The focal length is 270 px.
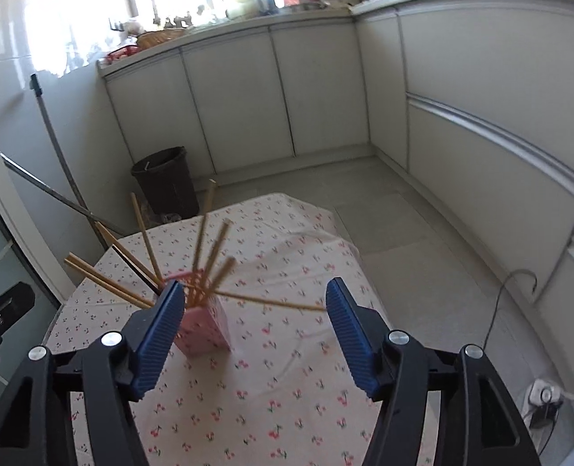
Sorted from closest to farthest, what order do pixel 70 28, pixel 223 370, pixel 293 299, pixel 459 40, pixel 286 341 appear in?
pixel 223 370
pixel 286 341
pixel 293 299
pixel 459 40
pixel 70 28

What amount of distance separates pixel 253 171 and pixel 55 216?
0.944 meters

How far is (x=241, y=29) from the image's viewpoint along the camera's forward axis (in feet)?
3.033

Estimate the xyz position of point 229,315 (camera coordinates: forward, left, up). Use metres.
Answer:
(0.406, 0.087, -0.129)

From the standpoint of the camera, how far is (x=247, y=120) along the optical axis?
118.2 cm

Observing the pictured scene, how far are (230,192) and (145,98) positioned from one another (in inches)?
24.77

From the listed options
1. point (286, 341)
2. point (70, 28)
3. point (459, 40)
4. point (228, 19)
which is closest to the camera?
point (286, 341)

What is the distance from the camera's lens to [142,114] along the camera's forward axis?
1.068m

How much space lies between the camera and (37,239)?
428mm

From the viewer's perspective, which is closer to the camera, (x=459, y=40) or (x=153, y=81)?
(x=459, y=40)

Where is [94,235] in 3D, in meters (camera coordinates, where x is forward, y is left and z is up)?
(0.805, 0.683, -0.020)

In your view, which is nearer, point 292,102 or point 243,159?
point 292,102

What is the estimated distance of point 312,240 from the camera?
523mm

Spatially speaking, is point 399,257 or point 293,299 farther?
point 399,257

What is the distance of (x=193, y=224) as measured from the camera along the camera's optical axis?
0.621m

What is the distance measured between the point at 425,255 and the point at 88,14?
69.02 inches

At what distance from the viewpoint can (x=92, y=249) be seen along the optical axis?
78.1cm

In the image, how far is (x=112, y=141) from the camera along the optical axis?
1006 mm

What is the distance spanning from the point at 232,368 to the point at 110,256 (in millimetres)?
458

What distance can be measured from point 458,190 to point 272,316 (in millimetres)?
691

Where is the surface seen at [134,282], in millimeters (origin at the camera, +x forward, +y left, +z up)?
(487, 305, -105)

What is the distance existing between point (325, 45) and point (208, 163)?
31.83 inches

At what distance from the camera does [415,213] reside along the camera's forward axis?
0.957 metres
